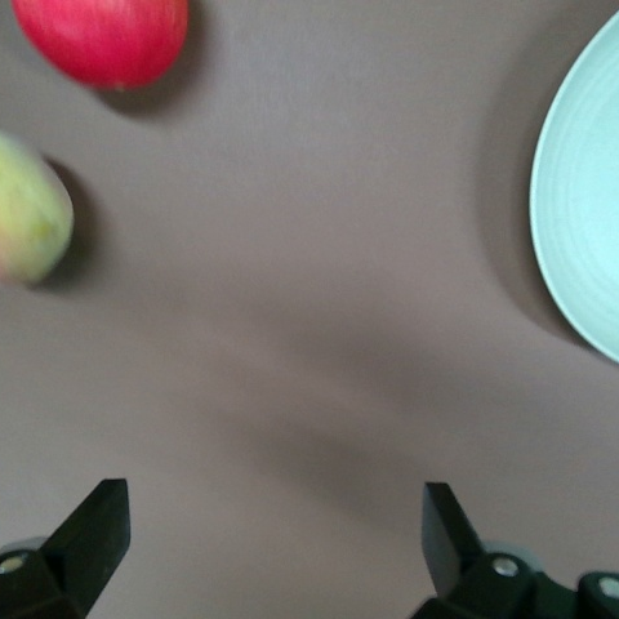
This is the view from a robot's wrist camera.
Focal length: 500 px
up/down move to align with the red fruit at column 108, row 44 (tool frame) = Up: 17.3 cm.
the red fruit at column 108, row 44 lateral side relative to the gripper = Left.
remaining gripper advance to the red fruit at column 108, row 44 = 8.3 cm.
